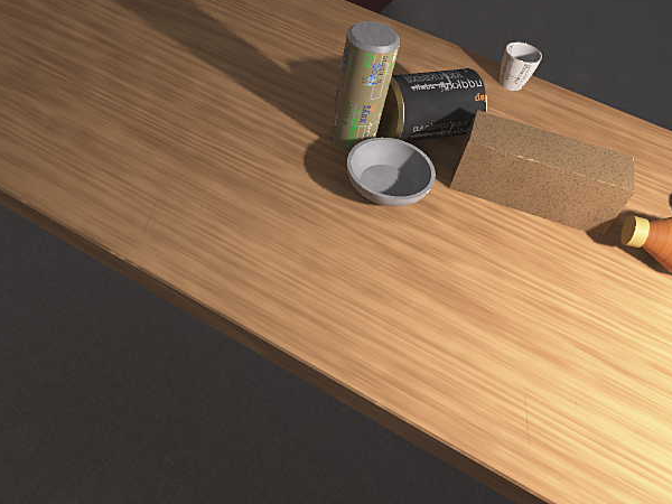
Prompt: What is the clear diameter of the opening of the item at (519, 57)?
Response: 1.7 in

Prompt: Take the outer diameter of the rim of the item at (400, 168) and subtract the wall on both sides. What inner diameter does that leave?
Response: 3.3 in

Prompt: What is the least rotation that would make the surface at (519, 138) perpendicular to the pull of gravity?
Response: 0 degrees

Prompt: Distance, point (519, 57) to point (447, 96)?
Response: 8.1 in

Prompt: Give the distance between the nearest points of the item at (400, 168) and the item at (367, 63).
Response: 0.4 in

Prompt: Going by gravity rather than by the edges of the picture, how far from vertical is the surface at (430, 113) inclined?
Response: 27 degrees

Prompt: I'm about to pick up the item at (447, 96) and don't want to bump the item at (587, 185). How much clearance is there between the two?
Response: 0.5 in

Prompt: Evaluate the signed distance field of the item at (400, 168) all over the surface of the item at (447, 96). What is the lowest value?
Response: 0.2 in

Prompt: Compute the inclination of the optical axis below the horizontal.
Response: 50 degrees

